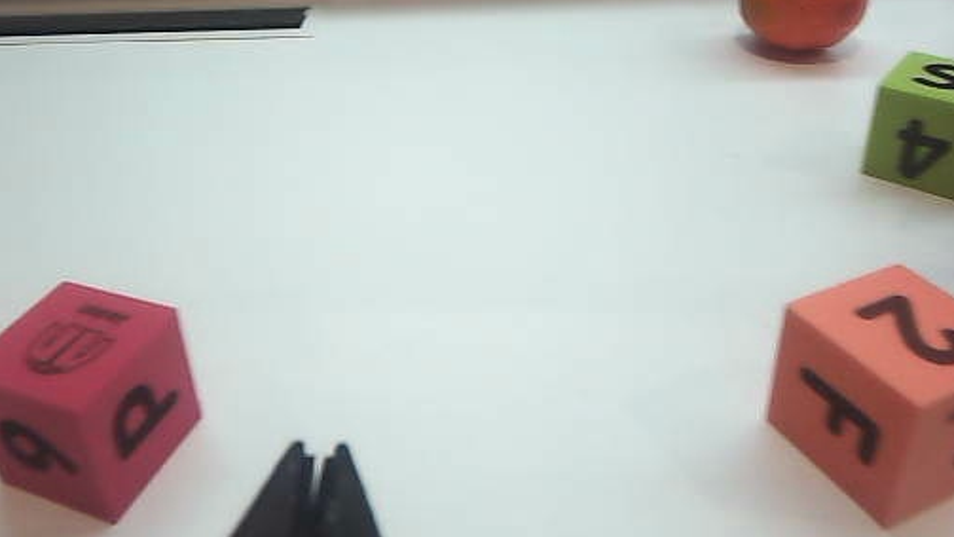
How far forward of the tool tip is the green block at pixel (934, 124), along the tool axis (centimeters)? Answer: roughly 29.3 cm
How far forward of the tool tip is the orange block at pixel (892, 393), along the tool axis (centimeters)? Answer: roughly 11.4 cm
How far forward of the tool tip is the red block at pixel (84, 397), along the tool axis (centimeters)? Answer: roughly 11.9 cm
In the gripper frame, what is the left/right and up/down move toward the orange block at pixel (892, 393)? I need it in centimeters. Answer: right 14.6 cm, then down 10.8 cm
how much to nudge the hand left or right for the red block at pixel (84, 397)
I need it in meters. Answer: left 0.090 m
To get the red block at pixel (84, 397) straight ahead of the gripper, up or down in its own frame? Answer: down
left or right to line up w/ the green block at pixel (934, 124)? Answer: right
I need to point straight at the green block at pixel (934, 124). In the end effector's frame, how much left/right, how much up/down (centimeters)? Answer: right 25.2 cm, then down 12.2 cm
